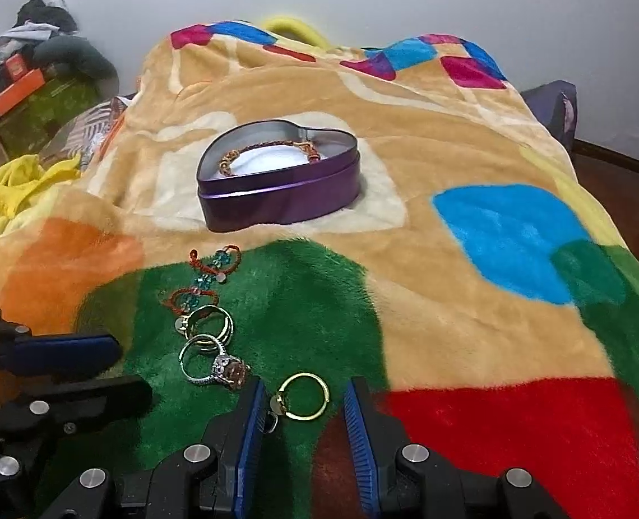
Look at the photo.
Input: Say which is nearer to the lens: the point at (444, 221) or the point at (127, 38).
Output: point at (444, 221)
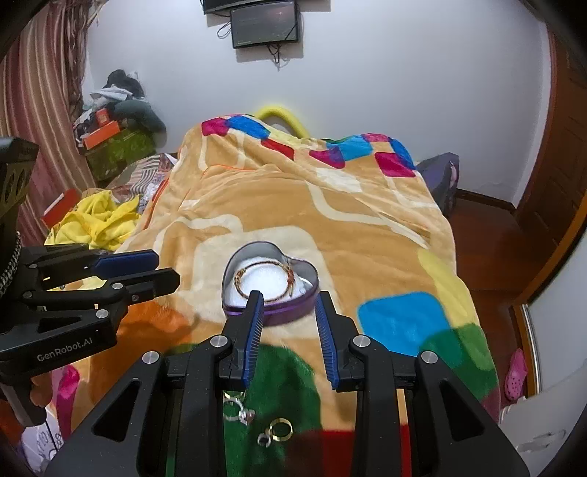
Input: Say which is nearer to the lens: the point at (224, 366) or the point at (432, 243).
Output: point at (224, 366)
